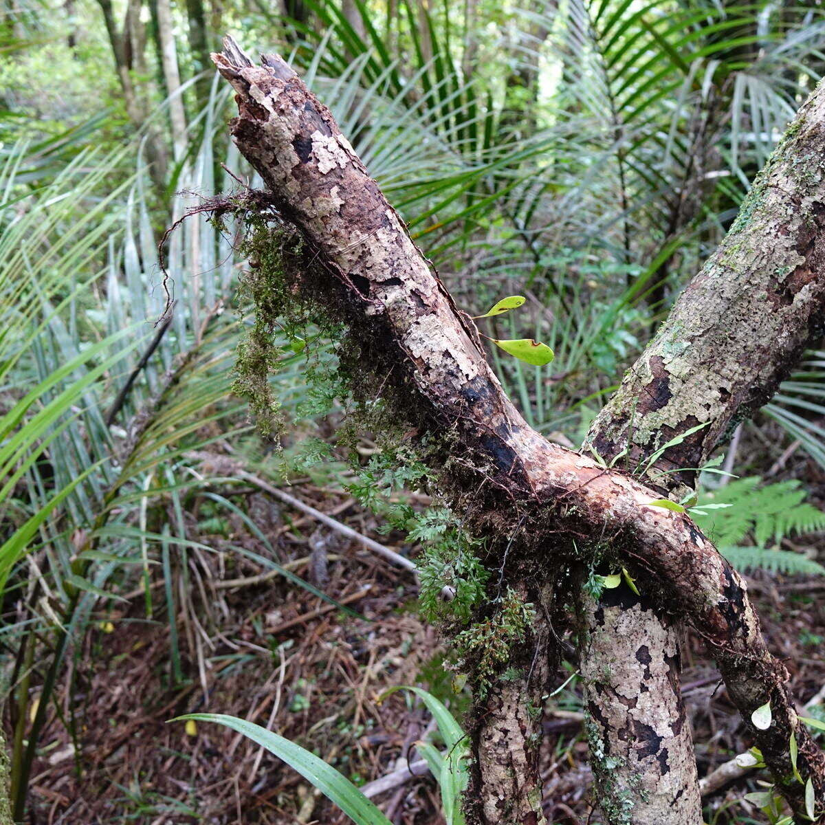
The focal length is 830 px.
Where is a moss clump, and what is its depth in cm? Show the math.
Position in the image: (280, 322)
Endpoints: (264, 220), (282, 429)
Span in pixels = sqrt((282 - 264)^2 + (429 - 220)^2) = 210 px
True span: about 19.4 cm
Distance from the camera = focal length * true span / span in pixels = 830 * 19.4 / 210 = 76.7 cm
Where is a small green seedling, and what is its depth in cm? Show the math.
Position in the image: (517, 344)
Endpoints: (493, 305), (542, 366)
Span in pixels = sqrt((542 - 493)^2 + (366 - 305)^2) = 78 px
True span: about 7.4 cm
Distance from the camera = focal length * true span / span in pixels = 830 * 7.4 / 78 = 78.7 cm
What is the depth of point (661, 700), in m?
0.758
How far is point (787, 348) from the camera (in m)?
0.807
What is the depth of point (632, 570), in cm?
75.2
